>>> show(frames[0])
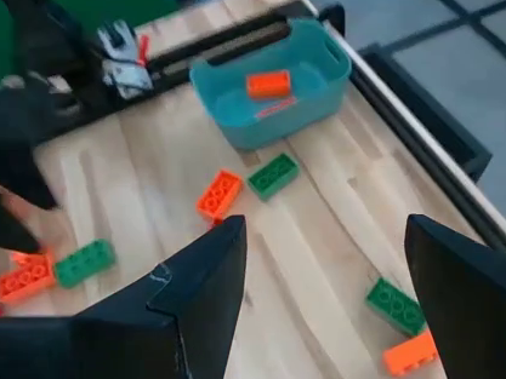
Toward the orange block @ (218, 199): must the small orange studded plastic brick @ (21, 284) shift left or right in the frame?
right
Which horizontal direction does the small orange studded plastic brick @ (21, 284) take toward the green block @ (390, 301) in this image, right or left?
right
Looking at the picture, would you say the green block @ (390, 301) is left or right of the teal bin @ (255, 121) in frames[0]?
right
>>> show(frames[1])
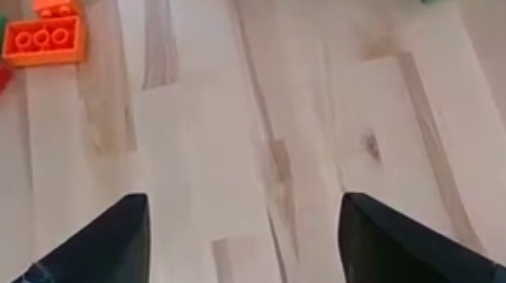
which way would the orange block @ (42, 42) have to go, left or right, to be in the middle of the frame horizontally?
right
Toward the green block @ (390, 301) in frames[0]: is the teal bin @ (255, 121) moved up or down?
down
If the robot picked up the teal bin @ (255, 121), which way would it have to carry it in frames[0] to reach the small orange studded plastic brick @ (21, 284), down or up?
down
